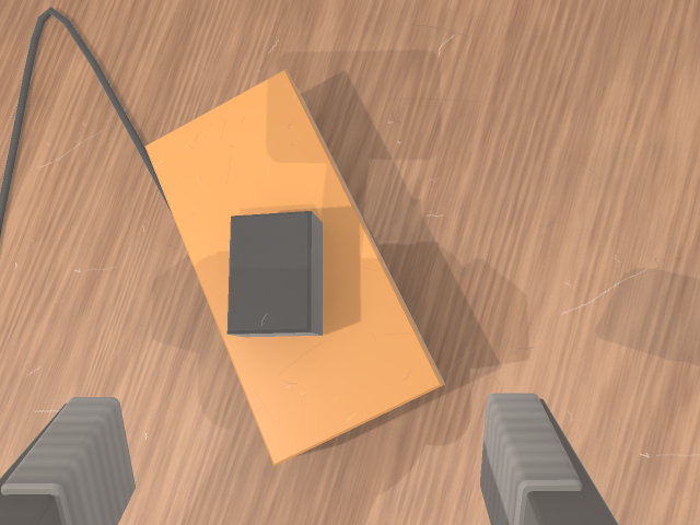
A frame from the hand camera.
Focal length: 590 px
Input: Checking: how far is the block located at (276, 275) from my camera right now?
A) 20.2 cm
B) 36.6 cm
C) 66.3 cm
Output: A
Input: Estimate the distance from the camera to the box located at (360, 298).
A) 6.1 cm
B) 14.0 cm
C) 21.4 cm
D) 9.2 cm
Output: C
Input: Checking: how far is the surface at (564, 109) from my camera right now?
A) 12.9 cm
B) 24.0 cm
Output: B
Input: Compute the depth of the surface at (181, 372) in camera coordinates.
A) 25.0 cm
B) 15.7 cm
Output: A
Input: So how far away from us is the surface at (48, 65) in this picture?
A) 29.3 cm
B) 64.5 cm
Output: A
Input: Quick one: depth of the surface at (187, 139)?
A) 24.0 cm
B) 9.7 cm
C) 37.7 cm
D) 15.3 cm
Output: A
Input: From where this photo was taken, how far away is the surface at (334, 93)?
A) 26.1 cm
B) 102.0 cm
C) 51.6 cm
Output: A
